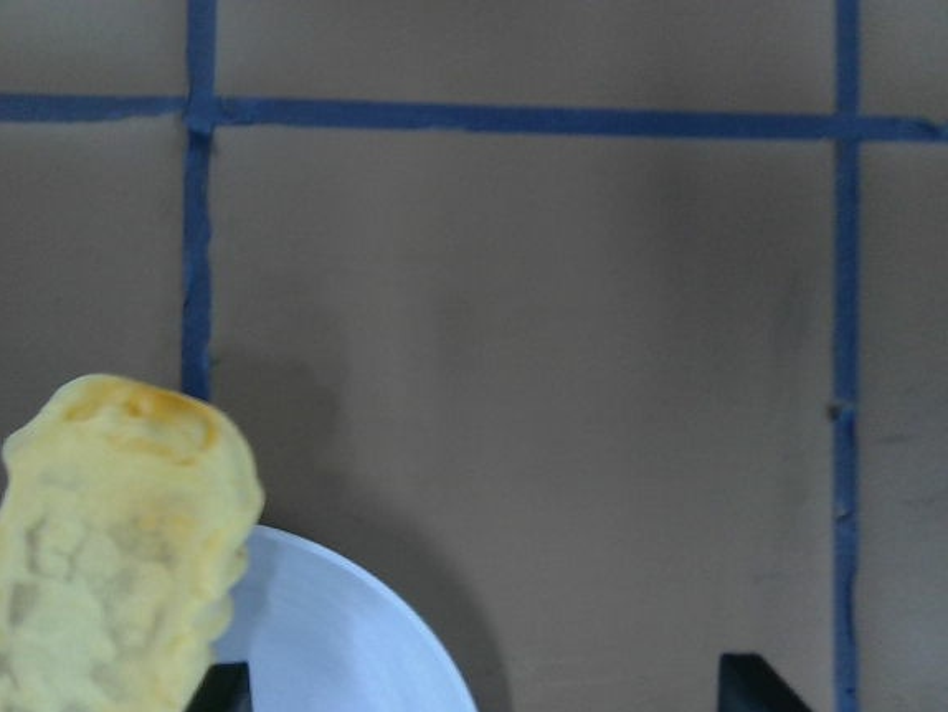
(1) Are the gripper fingertips closer than 7.8 cm to the plate at 362,697? (Y/N)
Solution: N
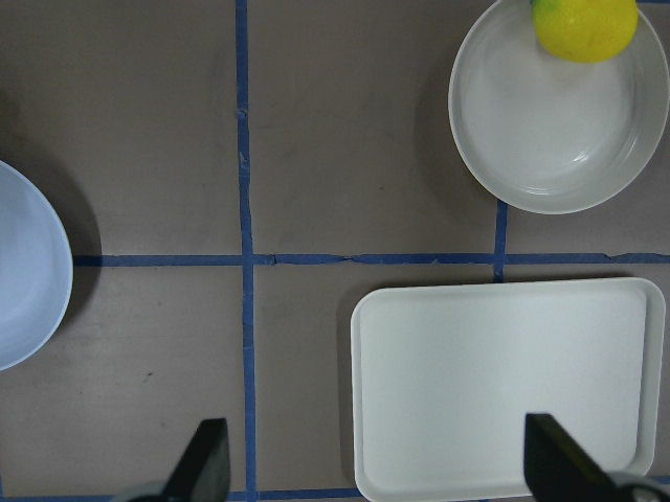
(2) Are the gripper fingertips closer than 60 cm to the plate at 555,133? (Y/N)
Solution: Y
